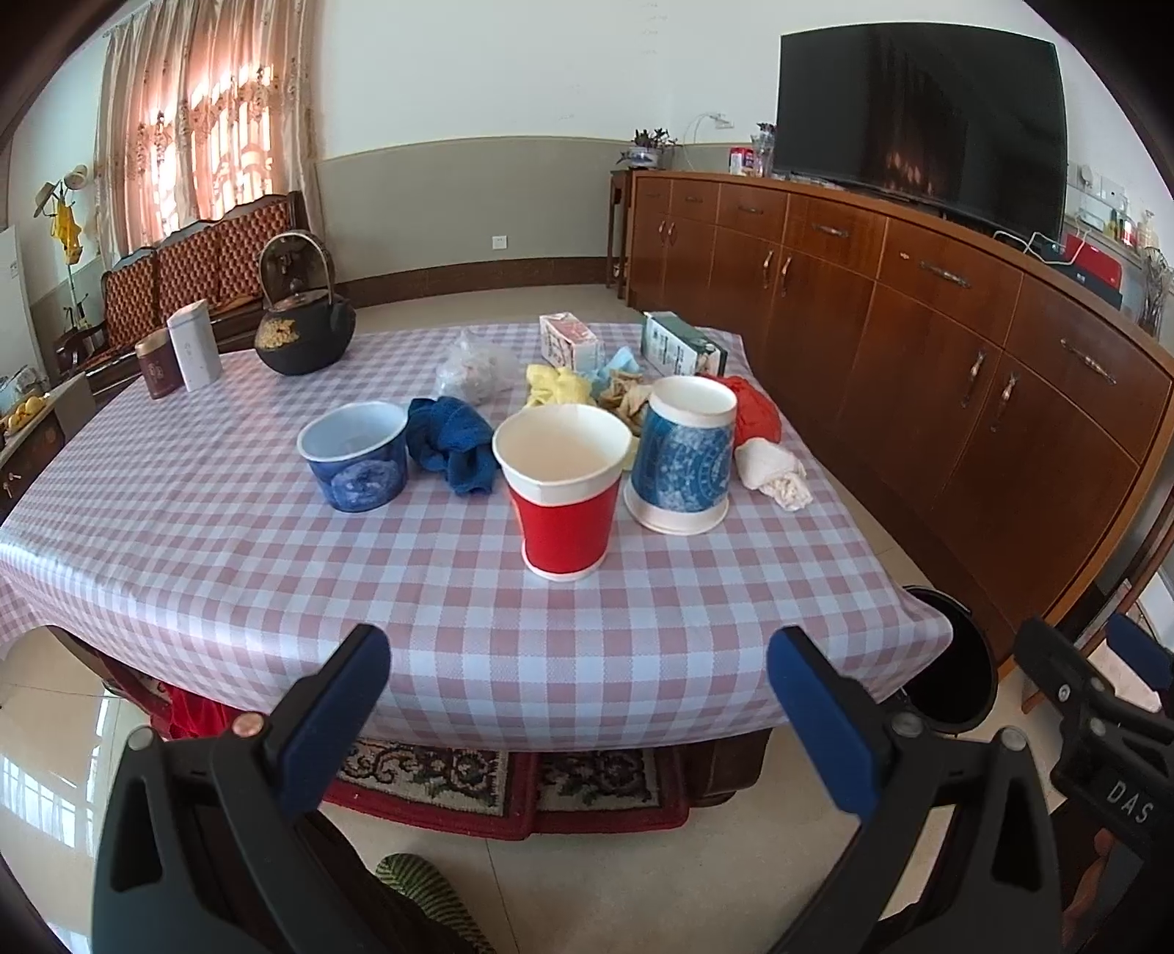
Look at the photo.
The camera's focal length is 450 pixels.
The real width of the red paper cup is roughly 6 cm.
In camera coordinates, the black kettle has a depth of 45 cm.
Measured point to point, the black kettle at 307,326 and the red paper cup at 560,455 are 44 cm apart.
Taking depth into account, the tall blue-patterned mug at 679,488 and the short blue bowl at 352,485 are 21 cm apart.
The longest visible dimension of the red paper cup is 9 cm.
